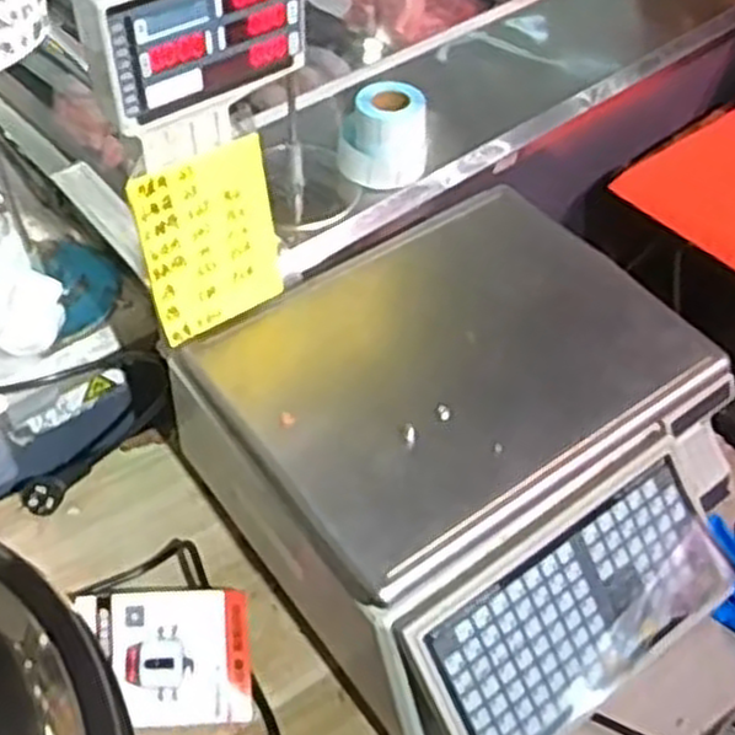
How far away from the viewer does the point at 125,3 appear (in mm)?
543

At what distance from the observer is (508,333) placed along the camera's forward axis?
763mm

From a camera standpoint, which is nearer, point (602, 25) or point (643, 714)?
point (643, 714)

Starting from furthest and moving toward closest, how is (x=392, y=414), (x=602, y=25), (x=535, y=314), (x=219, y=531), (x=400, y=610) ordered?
(x=602, y=25) > (x=219, y=531) > (x=535, y=314) > (x=392, y=414) > (x=400, y=610)

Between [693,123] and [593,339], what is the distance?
30.15 inches

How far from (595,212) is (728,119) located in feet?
0.764

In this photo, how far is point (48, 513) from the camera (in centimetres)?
85.1

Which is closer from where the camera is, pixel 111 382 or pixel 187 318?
pixel 187 318

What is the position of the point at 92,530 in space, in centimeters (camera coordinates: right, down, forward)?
(-25.2, 14.9, 85.8)

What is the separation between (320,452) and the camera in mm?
688

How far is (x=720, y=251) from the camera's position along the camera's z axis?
4.003 feet

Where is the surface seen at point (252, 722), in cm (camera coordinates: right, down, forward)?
(-9.1, 28.0, 75.4)

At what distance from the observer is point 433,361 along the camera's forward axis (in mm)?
737

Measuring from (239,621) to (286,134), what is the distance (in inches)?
21.13

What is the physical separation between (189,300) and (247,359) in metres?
0.066

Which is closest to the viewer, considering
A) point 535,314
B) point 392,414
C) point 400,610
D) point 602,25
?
point 400,610

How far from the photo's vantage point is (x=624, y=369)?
745 mm

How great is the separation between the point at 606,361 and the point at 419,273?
0.561ft

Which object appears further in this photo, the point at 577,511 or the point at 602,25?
the point at 602,25

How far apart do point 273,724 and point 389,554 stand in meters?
0.213

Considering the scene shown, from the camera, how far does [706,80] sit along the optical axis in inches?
54.61

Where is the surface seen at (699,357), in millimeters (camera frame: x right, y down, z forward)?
(270, -9, 762)

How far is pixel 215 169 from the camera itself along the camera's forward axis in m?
0.680
